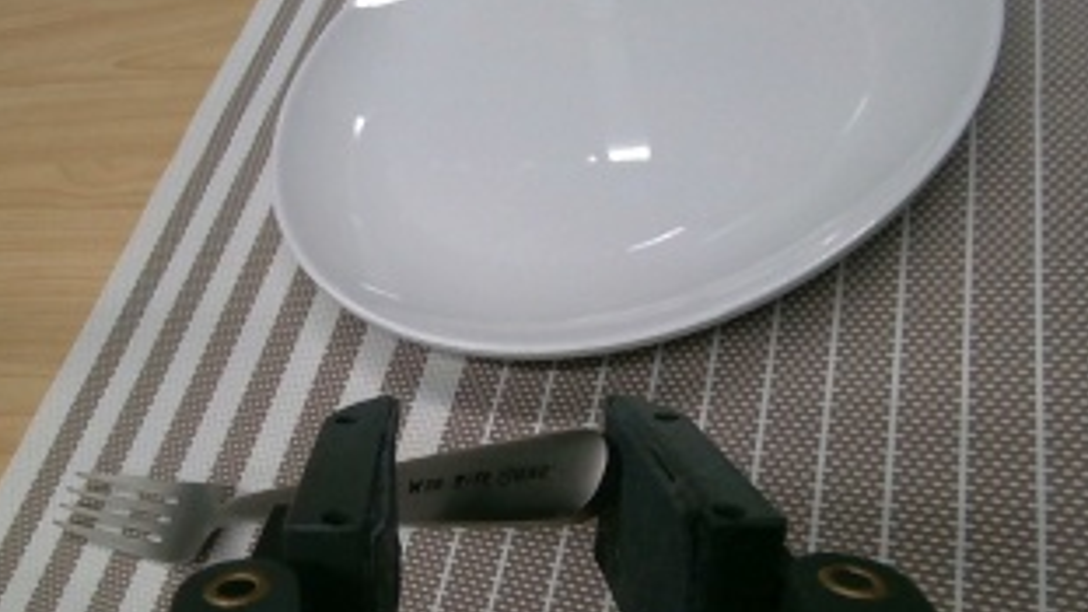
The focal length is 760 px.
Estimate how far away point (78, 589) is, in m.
0.217
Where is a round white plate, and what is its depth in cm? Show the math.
Location: (585, 159)
Edge pixels: (274, 171), (932, 171)
Apparent size = 932 - 274 = 658 px
Actual size ≈ 17.9 cm
Distance from the camera = focal length × actual size / apparent size = 760 × 17.9 / 658 = 20.7 cm
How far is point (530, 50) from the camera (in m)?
0.249
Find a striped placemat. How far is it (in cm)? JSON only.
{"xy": [939, 400], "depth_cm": 15.9}
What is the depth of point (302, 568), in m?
0.074
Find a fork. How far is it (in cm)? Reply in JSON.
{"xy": [145, 526], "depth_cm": 21.4}
